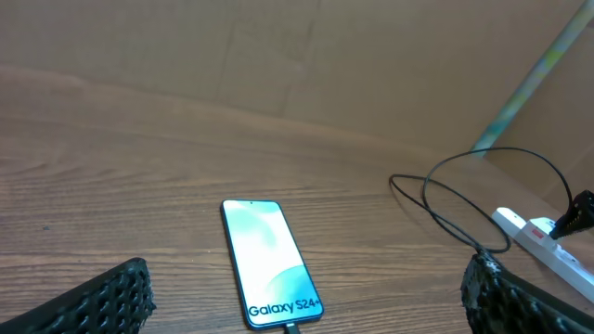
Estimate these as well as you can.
The horizontal and vertical correction to target the phone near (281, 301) is 0.5 inches left and 6.2 inches down.
The distance from the camera to the phone is 10.7 inches.
